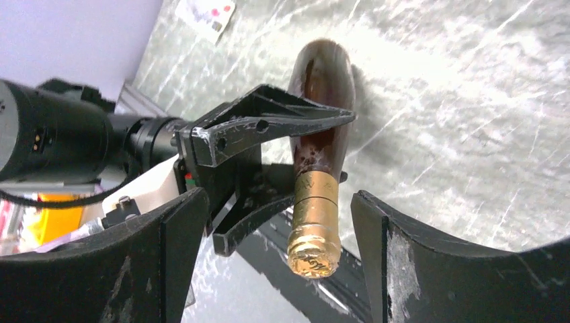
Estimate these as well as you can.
> If each object's y is its pixel distance from the top edge of the image, which is farther from zero, the gold foil cap near 313,250 or the wine bottle near 321,82?
The gold foil cap
> In a depth map from this camera where larger values mean farther, would the wine bottle near 321,82 have a smaller value than the gold foil cap near 313,250?
No
